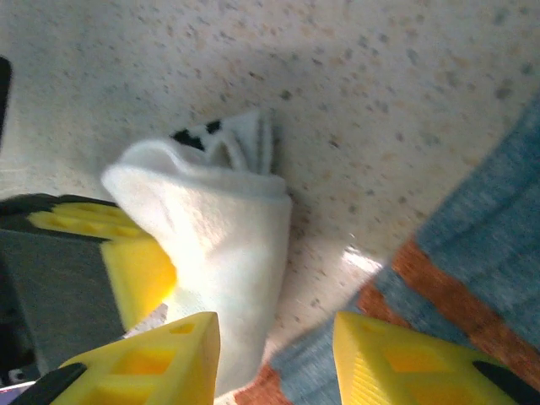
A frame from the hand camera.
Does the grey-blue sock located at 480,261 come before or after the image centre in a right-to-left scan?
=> Before.
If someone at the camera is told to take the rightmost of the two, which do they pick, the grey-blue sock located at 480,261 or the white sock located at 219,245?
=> The grey-blue sock.
